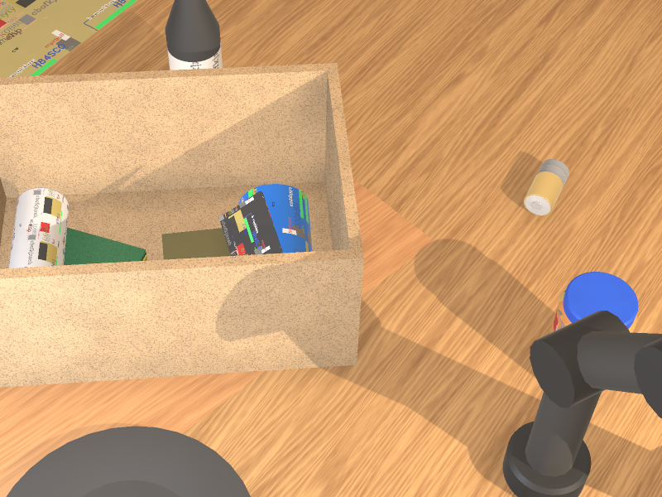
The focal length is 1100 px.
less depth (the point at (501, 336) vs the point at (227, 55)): the point at (501, 336)
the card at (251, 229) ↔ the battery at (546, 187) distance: 35.5 centimeters
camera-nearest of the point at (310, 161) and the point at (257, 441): the point at (257, 441)
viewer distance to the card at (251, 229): 106.4 centimeters
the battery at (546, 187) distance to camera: 121.8 centimeters
